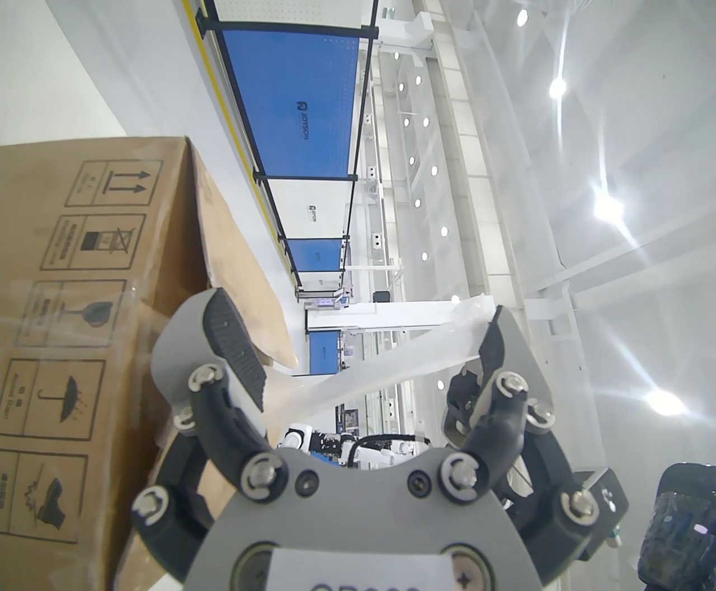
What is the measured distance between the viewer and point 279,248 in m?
4.181

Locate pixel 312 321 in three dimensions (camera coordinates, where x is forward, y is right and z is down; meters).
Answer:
(5.917, -1.159, 0.568)

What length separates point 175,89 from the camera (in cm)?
142.0

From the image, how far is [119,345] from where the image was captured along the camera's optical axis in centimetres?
11.3

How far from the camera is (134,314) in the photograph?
11.8 centimetres

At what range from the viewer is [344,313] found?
19.339 ft

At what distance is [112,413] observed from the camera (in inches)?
4.07

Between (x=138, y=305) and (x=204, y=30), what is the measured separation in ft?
8.236

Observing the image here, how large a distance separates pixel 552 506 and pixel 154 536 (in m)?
0.098

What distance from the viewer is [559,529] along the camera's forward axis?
0.188ft

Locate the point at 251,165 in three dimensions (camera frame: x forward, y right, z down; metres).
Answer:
(2.785, -1.203, -1.380)

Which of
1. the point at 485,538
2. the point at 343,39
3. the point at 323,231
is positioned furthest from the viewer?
the point at 323,231

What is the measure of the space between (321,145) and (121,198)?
2848mm

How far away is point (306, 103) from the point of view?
2.184 m

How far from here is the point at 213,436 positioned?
0.068 meters

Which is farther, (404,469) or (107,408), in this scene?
(107,408)

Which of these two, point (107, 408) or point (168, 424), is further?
point (168, 424)

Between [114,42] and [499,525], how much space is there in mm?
1715

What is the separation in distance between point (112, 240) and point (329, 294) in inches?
228.95

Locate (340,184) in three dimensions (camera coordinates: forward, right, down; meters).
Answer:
(3.044, -0.282, -1.277)

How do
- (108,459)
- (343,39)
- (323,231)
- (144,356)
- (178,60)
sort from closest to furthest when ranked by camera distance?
(108,459), (144,356), (178,60), (343,39), (323,231)

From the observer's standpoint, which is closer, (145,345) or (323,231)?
(145,345)

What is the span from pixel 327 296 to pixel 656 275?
509.7cm
